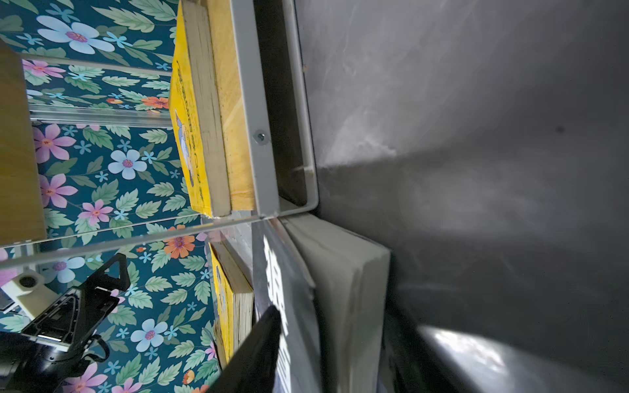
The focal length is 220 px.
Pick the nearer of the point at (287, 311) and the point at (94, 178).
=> point at (287, 311)
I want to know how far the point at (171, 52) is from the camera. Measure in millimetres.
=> 438
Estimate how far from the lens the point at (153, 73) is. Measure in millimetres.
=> 498
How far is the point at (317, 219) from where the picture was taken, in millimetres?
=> 125
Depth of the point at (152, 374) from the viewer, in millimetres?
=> 702
